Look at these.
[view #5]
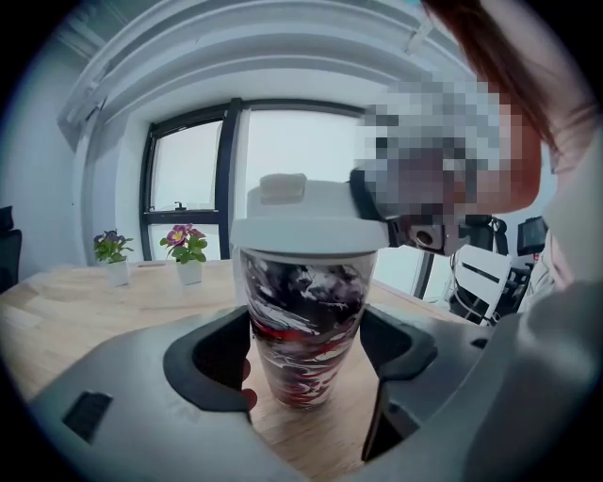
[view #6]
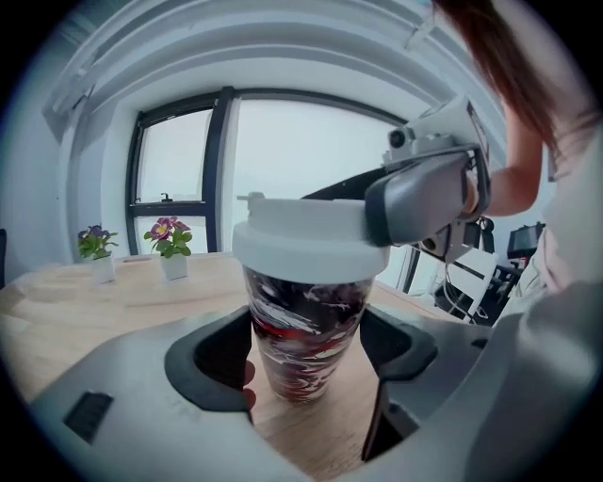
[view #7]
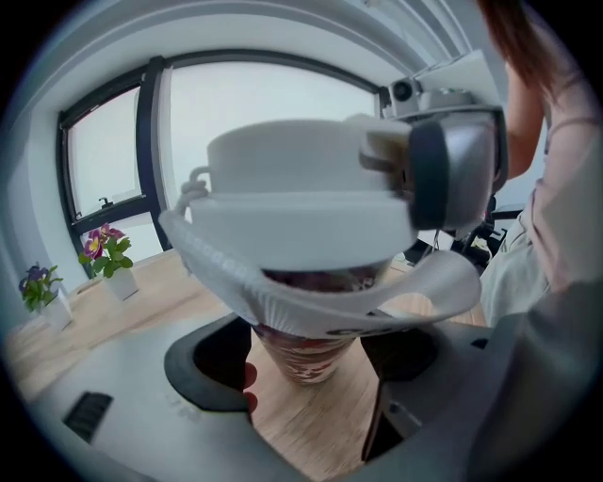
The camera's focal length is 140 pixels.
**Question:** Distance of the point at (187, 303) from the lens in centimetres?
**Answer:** 18.8

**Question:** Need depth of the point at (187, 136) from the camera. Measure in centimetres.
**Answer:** 57.3

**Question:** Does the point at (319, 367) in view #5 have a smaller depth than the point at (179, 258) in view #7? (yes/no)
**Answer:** yes

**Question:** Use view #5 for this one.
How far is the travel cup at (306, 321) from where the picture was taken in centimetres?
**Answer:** 7.0

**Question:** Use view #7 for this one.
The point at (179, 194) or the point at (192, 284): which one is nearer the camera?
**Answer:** point at (192, 284)

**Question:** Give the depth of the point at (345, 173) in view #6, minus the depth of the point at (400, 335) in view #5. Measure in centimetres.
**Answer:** 90.3

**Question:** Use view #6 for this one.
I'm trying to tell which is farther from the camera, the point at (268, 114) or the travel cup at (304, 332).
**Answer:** point at (268, 114)

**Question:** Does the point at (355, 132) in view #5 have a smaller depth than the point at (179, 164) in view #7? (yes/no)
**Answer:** no

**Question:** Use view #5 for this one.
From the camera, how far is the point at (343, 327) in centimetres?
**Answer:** 7.7

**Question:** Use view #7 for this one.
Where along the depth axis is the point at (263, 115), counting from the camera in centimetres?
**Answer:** 69.0

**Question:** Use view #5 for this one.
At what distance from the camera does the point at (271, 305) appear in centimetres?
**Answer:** 7.1

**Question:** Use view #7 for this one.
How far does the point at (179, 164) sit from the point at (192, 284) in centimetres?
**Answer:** 83.2

